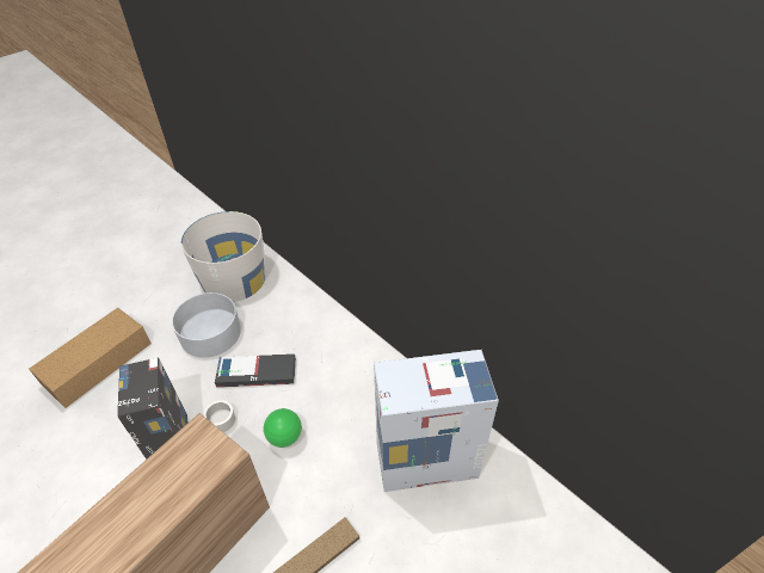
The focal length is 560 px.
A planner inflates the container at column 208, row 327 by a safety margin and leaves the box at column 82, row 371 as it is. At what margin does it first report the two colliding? around 3.4 centimetres
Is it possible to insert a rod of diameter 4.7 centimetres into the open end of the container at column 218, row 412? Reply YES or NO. NO
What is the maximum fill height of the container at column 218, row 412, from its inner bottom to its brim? around 1.3 centimetres
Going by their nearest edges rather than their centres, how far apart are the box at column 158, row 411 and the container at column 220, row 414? around 2.1 centimetres
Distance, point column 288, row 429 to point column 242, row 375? around 10.8 centimetres
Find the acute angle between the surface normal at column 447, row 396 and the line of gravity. around 0°
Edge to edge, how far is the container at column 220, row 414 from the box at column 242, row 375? around 2.9 centimetres
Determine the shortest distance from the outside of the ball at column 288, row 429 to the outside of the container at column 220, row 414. around 4.0 centimetres
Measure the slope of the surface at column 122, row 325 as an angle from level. around 0°
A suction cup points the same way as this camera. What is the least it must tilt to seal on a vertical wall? around 46°
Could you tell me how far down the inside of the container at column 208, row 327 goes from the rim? around 2.9 centimetres
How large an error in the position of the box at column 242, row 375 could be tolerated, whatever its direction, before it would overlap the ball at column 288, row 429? around 4.8 centimetres
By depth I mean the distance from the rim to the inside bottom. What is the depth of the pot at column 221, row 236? around 6.9 centimetres
